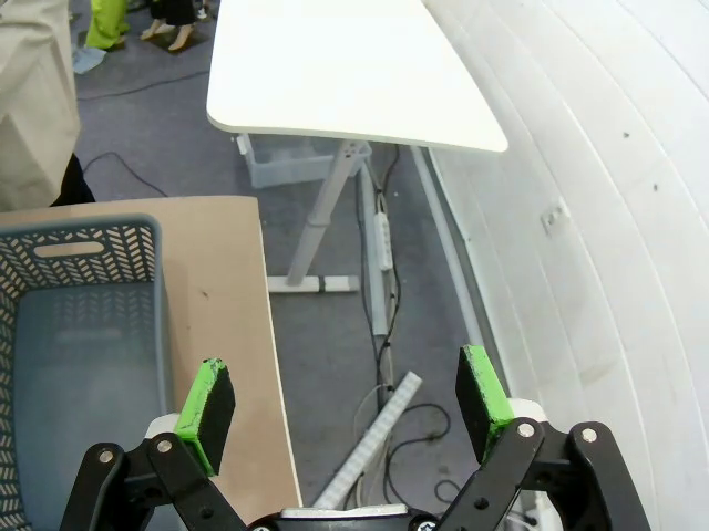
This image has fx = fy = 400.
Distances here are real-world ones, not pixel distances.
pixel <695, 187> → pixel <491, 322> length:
1.0 metres
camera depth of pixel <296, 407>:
1.3 metres
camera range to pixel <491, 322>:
1.6 metres
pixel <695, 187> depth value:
0.7 metres
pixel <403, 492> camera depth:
1.3 metres
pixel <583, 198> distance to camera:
1.1 metres
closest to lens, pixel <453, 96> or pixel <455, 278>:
pixel <453, 96>
